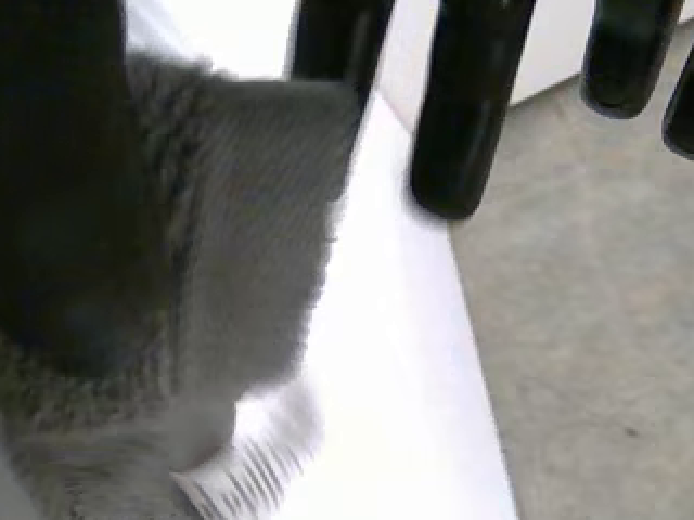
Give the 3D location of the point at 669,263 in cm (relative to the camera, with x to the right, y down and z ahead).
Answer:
(26.0, 0.3, 68.4)

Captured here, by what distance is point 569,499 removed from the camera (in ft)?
2.03

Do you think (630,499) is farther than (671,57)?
No

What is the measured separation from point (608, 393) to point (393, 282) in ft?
0.64

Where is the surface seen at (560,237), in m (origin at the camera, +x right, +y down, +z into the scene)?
(0.188, -0.019, 0.751)

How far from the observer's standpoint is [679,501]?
0.58 metres

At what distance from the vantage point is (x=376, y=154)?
710 millimetres

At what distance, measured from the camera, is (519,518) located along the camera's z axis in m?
0.63

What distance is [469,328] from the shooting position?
0.74m

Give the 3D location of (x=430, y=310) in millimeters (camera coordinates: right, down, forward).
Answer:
(64, 40, 656)

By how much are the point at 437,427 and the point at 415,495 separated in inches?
3.41

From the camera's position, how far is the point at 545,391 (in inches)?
26.67

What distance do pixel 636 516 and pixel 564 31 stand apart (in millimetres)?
435

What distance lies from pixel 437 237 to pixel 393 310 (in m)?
0.20

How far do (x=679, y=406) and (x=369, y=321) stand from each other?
255 mm

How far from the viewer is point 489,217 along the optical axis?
806 millimetres

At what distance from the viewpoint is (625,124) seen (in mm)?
782

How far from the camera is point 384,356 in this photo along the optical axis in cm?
53.0

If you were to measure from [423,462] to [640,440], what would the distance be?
7.84 inches
